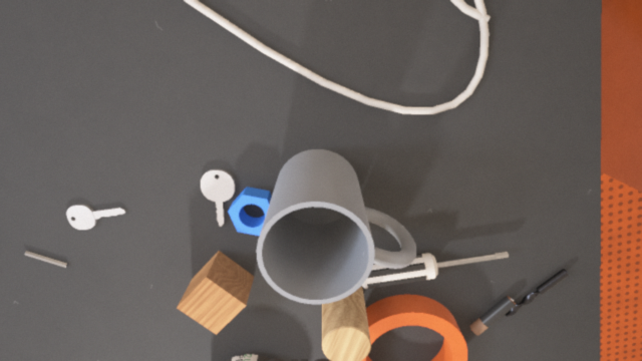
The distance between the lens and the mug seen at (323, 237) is 0.293 meters.
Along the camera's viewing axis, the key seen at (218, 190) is 0.304 meters out.
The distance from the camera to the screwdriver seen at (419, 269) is 0.309 meters.
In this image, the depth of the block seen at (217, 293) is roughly 0.296 meters.
